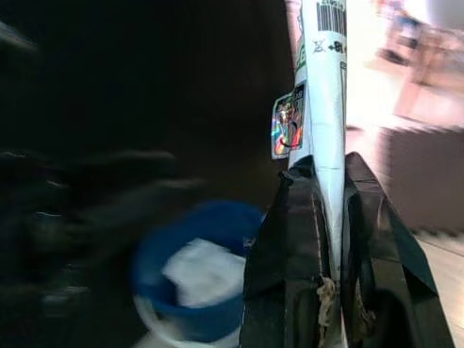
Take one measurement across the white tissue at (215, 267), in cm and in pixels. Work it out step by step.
Actual size ~ 16.4 cm
Endpoints: (176, 287), (238, 256)
Apparent size = sqrt((238 - 176)**2 + (287 - 256)**2) = 69 px
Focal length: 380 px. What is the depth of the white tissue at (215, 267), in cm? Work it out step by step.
Depth = focal length * actual size / apparent size = 380 * 16.4 / 69 = 90.3 cm
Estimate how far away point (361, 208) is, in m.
0.08
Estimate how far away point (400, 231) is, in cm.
7.6
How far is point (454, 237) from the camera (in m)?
1.07
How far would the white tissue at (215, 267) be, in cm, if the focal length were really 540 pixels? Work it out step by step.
Depth = focal length * actual size / apparent size = 540 * 16.4 / 69 = 128.3 cm
